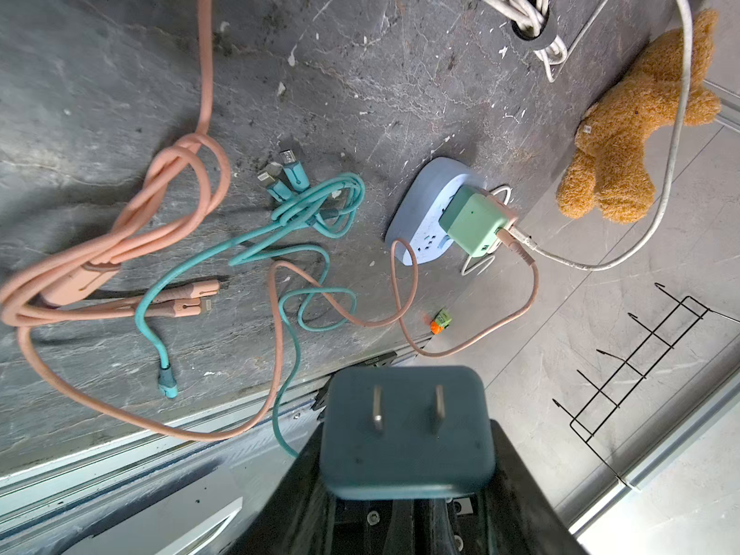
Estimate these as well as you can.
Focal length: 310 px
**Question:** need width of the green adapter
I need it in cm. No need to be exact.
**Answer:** 5 cm

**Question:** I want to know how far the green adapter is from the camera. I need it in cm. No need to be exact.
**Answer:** Somewhere near 26 cm.

